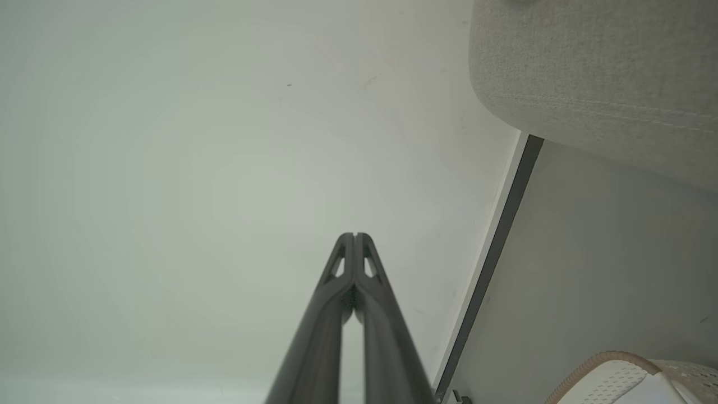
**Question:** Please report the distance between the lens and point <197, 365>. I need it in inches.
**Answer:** The distance from the camera to point <197, 365> is 35.8 in.

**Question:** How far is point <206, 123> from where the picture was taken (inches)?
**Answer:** Seen from the camera, point <206, 123> lies at a depth of 22.8 in.

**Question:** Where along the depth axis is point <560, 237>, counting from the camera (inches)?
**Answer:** Relative to the camera, point <560, 237> sits at a depth of 23.1 in.

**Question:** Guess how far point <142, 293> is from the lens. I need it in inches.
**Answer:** Point <142, 293> lies at roughly 29.9 in from the camera.

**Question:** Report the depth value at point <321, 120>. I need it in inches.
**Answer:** Point <321, 120> sits 23.4 in from the camera.

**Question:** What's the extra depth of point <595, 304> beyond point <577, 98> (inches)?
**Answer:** Relative to the camera, point <595, 304> is deeper than point <577, 98> by 11.7 in.

